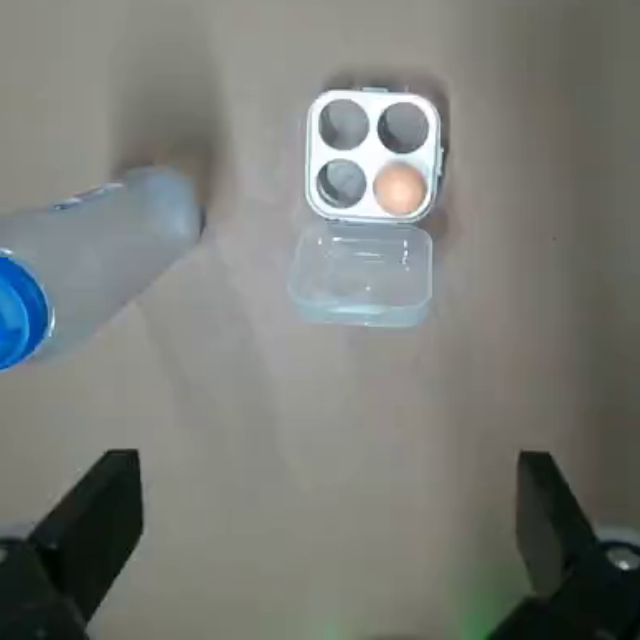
- How far should the fingers shift up or down, in the wrist frame, to be in line with the brown egg? (Unit: cm) Use a full sentence.
- In the end effector frame, the vertical misalignment between the approach axis and the brown egg is 5.9cm up.
- Is the brown egg right of the gripper or left of it? Use a full sentence.
- Horizontally, the brown egg is offset from the gripper to the right.
- Along the approach vector, what's the offset from the TCP to the brown egg? (Unit: cm) Use a full sentence.
- Only counting the approach direction, the brown egg is forward of the fingertip plane by 35.1cm.
